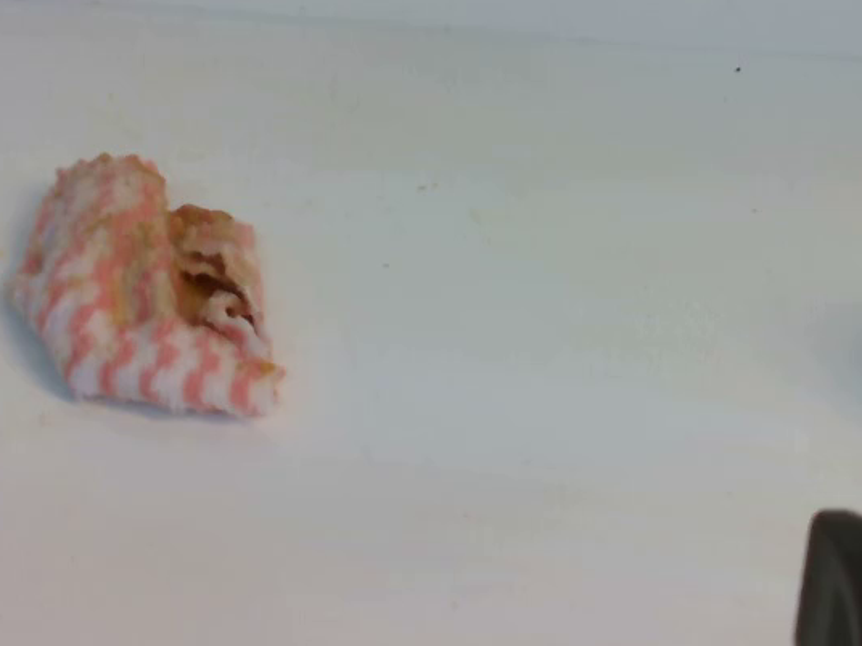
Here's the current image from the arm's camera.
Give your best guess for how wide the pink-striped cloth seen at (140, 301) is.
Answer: 9.4 cm.
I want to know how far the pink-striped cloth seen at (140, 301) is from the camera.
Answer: 32.9 cm.
